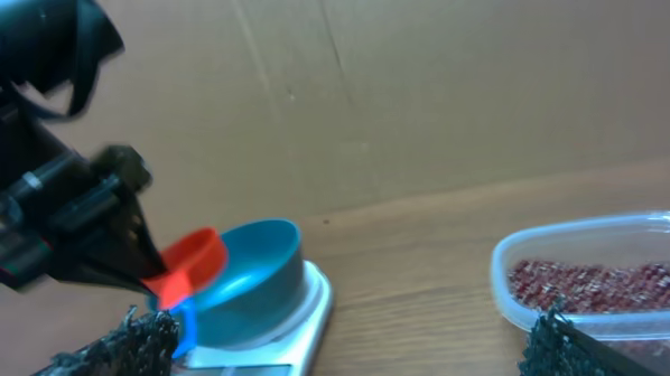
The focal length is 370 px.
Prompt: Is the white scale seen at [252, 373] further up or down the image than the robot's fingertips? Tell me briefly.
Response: In the image, the white scale seen at [252, 373] appears further down.

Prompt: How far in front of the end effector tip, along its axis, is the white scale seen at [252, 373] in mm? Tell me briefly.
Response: 169 millimetres or so.

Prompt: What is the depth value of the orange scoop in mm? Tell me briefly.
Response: Roughly 264 millimetres.

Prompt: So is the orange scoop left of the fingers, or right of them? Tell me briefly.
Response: Going by the photo, left.

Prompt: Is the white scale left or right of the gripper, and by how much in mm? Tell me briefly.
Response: 98 millimetres to the left or so.

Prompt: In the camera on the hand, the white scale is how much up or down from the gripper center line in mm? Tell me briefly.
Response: Just 218 millimetres down.

